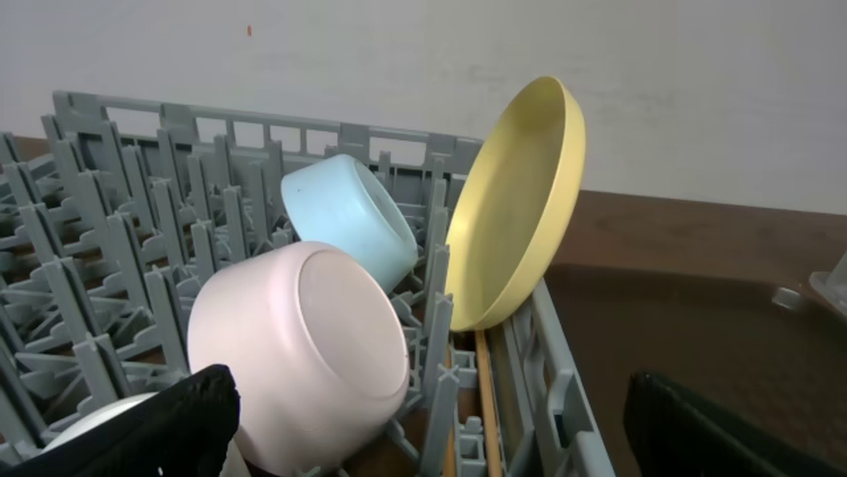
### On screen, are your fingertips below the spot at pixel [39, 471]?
No.

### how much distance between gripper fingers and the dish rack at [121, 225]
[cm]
27 cm.

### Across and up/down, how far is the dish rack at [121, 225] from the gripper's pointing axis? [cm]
Left: 20 cm and down: 4 cm.

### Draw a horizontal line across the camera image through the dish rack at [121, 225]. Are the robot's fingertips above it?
No.

